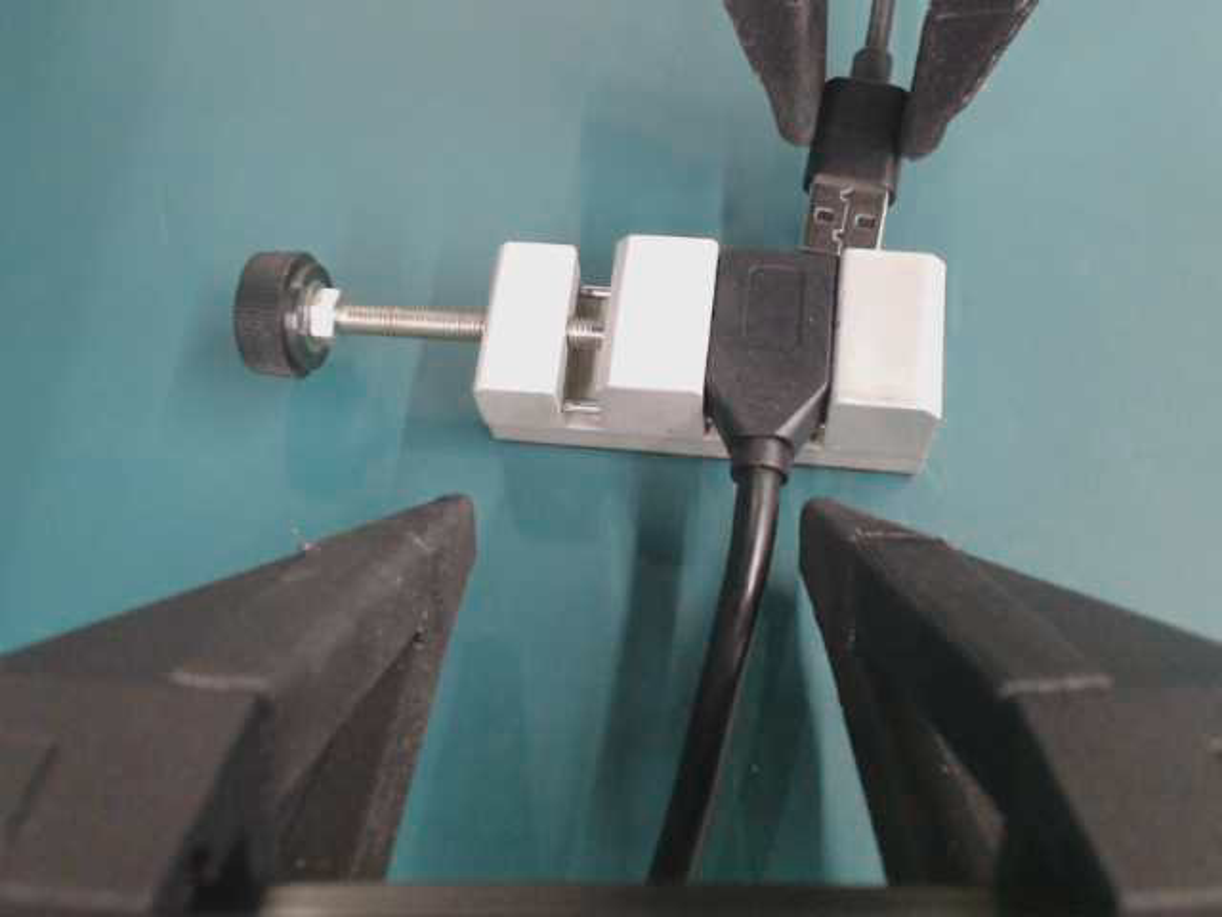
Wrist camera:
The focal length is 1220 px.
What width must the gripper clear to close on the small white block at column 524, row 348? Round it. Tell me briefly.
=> Edge to edge, the small white block at column 524, row 348 spans 1 centimeter.
